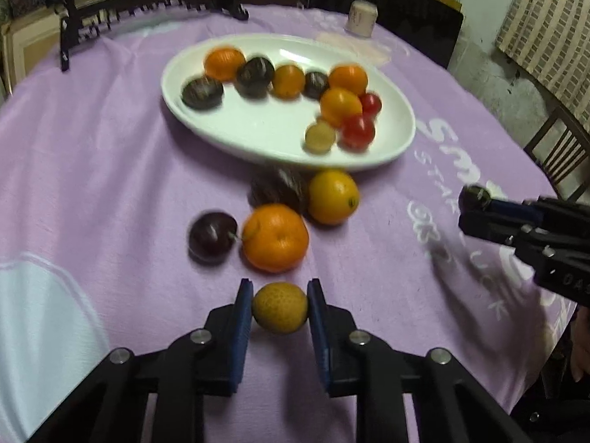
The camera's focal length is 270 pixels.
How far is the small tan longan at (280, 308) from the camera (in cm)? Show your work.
True size ≈ 2.4 cm
Edge pixels: (280, 281), (280, 334)
Size in the image = 334 − 281 = 53 px
Depth = focal length × true size / size in the image = 270 × 2.4 / 53 = 12.2 cm
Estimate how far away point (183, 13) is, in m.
0.432
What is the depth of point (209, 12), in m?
0.472
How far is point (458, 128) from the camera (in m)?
0.318
